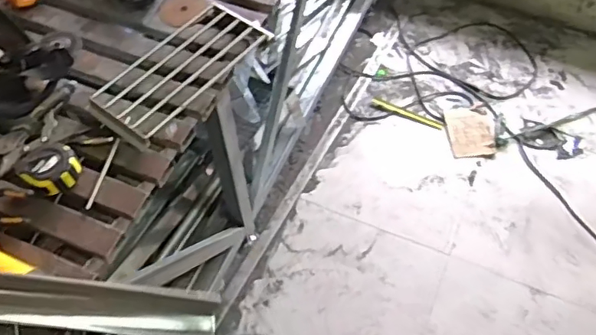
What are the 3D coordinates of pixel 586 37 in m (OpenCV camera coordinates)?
(1.134, -0.511, 2.146)

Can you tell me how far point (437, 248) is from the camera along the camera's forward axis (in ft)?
5.593

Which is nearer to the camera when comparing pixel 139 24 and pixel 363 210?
pixel 139 24

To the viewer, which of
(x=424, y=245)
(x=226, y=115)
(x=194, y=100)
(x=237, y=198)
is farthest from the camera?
(x=424, y=245)

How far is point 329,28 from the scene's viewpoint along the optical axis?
2054mm

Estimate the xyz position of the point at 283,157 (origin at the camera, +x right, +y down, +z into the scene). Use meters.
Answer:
(-0.049, -0.032, 1.826)

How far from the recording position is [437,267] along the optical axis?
167.9 centimetres

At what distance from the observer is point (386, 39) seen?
2.228m

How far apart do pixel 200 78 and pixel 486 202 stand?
1165 mm

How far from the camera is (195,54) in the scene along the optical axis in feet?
3.518

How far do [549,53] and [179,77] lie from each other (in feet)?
5.658

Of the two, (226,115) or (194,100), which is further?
(226,115)

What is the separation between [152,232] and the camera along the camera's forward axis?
161.8 cm

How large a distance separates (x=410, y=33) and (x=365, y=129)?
0.510 m

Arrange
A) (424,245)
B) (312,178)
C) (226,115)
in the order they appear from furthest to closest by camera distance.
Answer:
(312,178), (424,245), (226,115)

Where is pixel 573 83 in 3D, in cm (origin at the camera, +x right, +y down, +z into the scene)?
(102.6, -31.3, 203.3)

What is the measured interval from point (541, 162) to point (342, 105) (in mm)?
726

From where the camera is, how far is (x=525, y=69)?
2.085 meters

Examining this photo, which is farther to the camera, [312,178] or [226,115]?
[312,178]

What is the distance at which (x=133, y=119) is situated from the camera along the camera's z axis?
0.978 meters

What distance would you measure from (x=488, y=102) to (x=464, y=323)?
842 millimetres

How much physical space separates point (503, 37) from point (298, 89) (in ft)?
2.847

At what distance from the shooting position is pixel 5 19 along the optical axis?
1.077m
